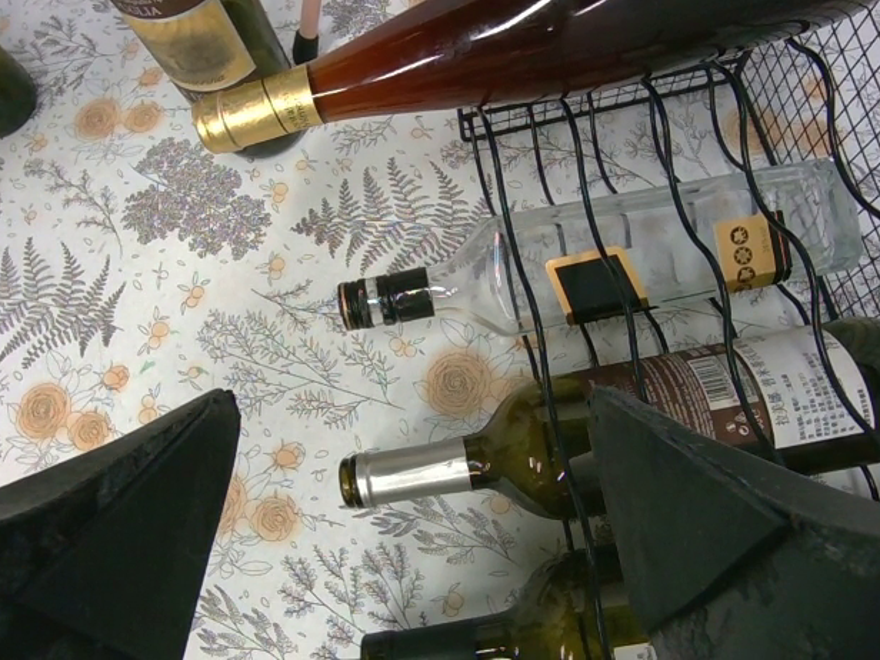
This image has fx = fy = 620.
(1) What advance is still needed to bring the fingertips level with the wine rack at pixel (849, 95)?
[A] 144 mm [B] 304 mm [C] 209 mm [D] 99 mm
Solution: B
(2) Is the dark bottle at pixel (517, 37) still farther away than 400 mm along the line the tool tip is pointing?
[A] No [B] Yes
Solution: A
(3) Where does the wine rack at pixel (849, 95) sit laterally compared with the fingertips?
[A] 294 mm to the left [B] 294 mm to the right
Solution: B
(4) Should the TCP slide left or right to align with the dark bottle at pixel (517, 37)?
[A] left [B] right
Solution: B
